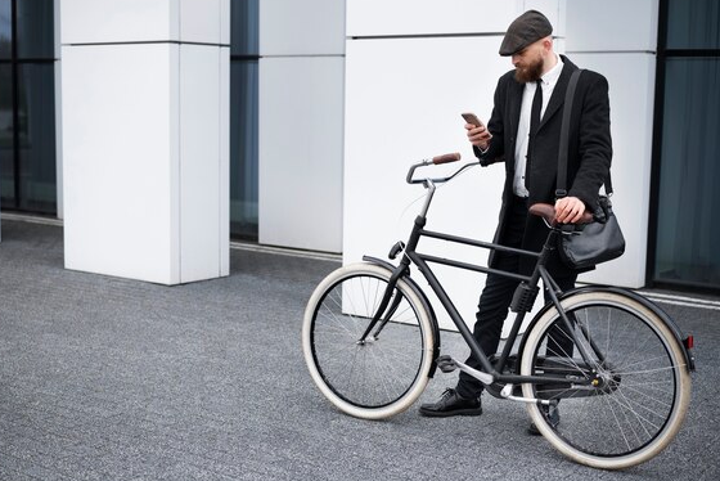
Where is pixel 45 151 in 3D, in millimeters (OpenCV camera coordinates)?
(-4162, -1183, 15246)

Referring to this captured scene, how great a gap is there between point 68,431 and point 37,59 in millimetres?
10585

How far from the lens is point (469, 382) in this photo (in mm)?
5716

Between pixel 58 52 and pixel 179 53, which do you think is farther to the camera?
pixel 58 52

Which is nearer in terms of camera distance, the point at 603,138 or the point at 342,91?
the point at 603,138

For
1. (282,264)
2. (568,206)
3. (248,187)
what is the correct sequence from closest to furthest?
(568,206) < (282,264) < (248,187)

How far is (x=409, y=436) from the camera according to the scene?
5.39 m

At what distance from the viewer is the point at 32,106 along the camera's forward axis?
1530cm

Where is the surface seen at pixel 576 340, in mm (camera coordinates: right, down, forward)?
(916, 421, 4858)

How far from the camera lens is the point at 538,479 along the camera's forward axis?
15.8 ft

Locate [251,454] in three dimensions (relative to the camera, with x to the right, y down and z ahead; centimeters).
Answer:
(-48, 94, 507)

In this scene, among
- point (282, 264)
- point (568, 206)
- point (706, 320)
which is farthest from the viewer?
point (282, 264)

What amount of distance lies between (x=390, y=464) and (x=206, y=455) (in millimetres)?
807

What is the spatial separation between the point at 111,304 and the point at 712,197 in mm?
5009

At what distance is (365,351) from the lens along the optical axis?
557cm

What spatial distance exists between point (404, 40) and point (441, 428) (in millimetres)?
3409

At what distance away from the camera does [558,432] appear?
508cm

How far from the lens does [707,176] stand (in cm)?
965

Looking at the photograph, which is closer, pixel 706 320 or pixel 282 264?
pixel 706 320

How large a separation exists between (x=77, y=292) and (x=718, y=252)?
5.31 meters

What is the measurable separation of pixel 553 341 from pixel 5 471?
2397mm

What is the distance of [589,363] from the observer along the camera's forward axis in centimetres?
487

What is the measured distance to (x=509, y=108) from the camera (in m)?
5.39
